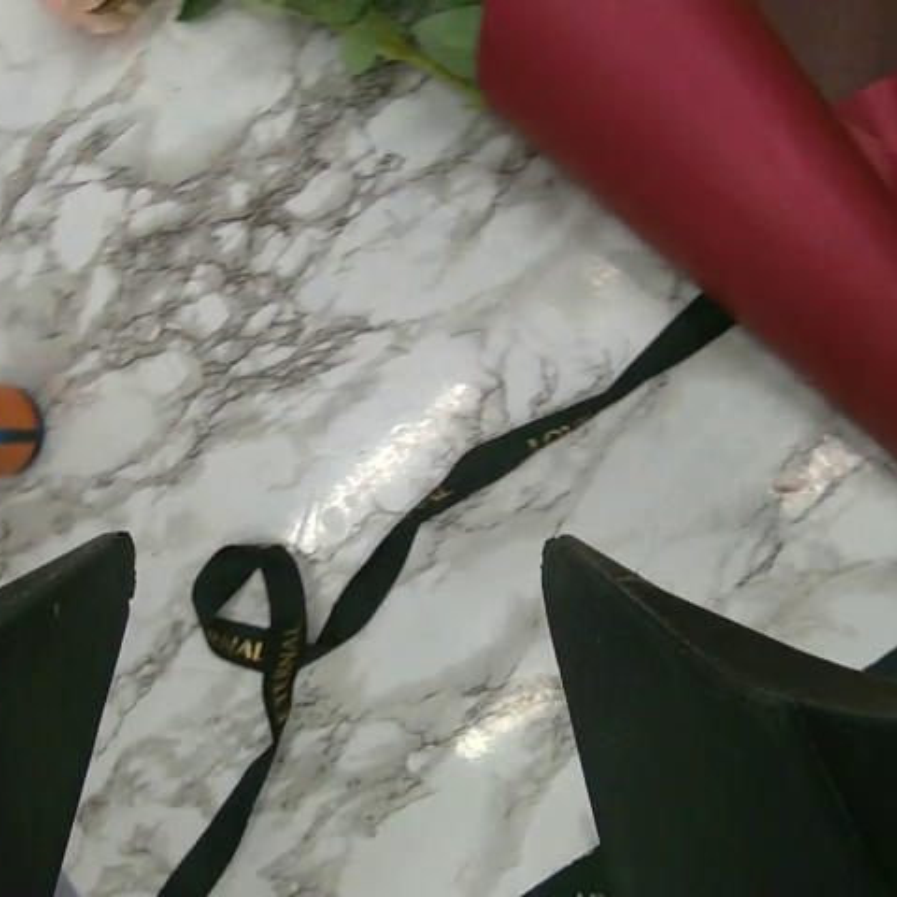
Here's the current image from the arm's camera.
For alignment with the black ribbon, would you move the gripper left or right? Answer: Left.
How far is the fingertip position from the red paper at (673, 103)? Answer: 25.7 centimeters.
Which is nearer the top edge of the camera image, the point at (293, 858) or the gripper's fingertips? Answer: The gripper's fingertips.
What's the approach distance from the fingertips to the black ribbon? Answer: 9.2 centimeters.
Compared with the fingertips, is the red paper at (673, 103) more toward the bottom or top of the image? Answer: Top.
